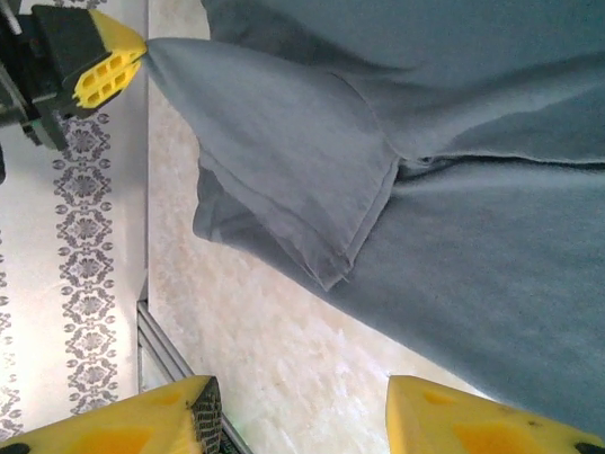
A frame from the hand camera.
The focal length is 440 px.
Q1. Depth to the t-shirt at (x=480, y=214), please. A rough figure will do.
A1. Close to 0.20 m.

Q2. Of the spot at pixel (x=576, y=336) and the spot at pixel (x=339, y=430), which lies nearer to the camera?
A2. The spot at pixel (x=576, y=336) is in front.

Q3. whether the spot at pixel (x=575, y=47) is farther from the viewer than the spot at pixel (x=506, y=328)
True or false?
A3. False

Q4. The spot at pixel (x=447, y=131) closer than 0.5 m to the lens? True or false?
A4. True

